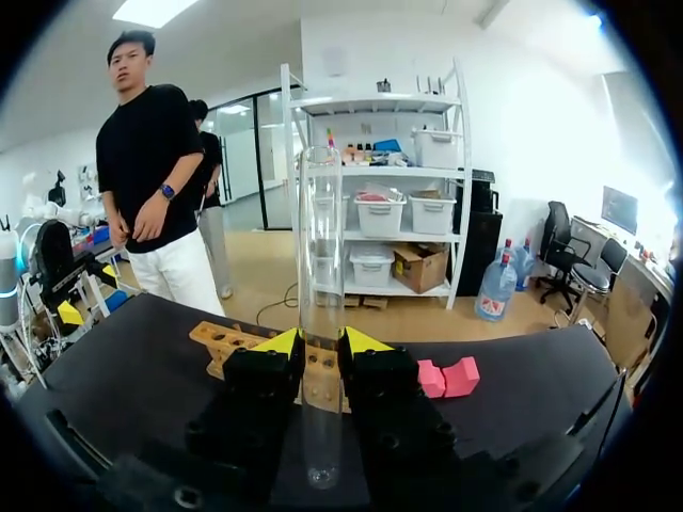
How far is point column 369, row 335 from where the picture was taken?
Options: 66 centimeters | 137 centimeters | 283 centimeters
137 centimeters
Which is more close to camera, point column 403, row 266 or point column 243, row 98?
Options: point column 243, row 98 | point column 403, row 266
point column 403, row 266
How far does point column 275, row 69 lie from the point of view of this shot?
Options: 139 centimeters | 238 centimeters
238 centimeters
